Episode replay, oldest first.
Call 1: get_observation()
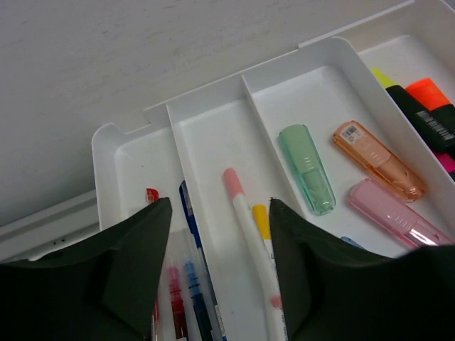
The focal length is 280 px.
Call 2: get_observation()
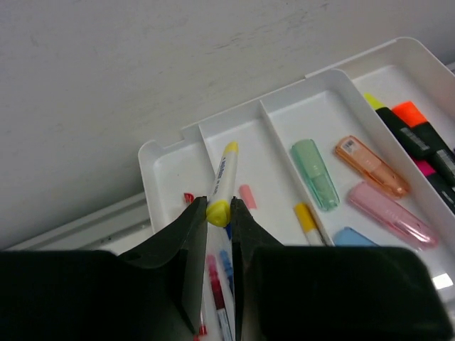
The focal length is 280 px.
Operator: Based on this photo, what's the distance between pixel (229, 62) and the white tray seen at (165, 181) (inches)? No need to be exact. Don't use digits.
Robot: Six inches
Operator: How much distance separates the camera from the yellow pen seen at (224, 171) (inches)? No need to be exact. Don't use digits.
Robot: Seven inches
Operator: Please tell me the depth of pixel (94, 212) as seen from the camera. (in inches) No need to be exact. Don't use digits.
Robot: Fifteen inches
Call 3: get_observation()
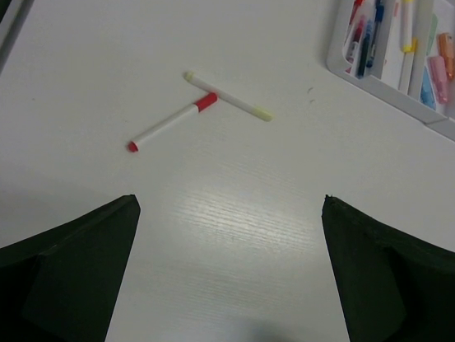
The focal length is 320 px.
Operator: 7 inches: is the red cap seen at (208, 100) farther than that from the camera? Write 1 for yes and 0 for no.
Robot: 1
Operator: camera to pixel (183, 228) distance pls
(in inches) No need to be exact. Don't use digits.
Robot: Fifteen inches
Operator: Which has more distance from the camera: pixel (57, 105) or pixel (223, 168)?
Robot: Pixel (223, 168)
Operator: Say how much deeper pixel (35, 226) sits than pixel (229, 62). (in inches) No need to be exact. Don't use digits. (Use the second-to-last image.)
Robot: Four inches
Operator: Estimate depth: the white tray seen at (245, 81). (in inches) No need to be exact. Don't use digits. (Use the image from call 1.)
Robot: Eleven inches
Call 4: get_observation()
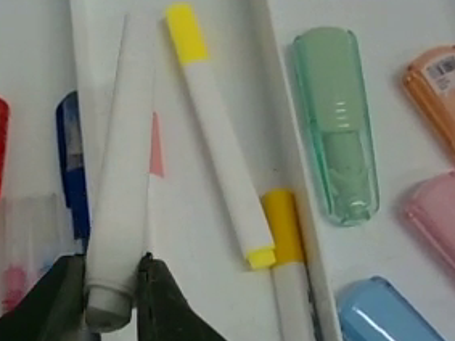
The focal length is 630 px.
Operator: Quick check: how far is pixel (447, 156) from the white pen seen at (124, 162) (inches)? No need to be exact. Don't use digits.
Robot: Six inches
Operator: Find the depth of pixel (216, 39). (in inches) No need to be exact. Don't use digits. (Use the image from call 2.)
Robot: Ten inches
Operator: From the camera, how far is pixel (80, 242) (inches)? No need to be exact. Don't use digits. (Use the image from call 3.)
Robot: Four inches
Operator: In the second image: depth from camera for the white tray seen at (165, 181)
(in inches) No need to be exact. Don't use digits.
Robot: Fourteen inches
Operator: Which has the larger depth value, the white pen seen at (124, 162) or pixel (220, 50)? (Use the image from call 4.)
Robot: Pixel (220, 50)
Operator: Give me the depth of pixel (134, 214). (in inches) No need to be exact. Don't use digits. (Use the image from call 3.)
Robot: Six inches
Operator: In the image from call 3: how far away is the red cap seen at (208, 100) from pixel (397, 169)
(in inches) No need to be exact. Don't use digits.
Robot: Thirteen inches
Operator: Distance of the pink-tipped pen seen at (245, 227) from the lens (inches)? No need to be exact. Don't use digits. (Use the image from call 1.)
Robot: Nine inches
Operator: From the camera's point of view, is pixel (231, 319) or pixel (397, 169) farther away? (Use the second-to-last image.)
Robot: Pixel (397, 169)
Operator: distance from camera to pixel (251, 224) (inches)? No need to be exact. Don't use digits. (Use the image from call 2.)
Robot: Four inches
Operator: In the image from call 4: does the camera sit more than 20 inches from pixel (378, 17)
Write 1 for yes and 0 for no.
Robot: 0
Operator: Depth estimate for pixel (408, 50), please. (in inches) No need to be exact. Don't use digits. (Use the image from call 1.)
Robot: Eleven inches
